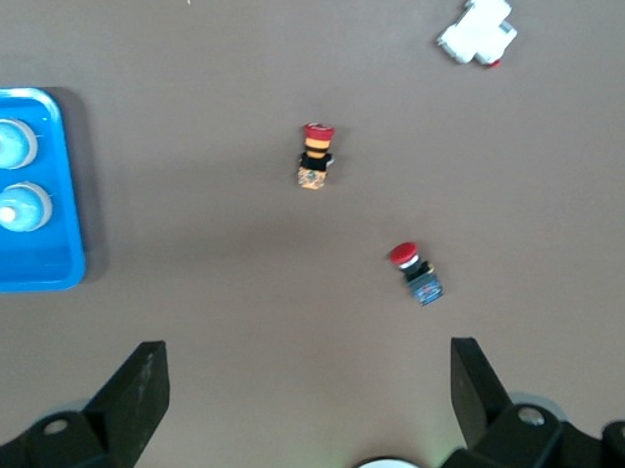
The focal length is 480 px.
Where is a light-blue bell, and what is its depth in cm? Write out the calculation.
Location: (5, 140)
Opposite edges: (6, 119), (6, 168)
Apparent span = 168 - 119 = 49 px
Real span ≈ 6.0 cm
Distance from the camera = focal length * real span / apparent span = 480 * 6.0 / 49 = 58.8 cm
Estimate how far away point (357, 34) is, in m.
0.585
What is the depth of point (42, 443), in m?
0.098
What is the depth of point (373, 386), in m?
0.679
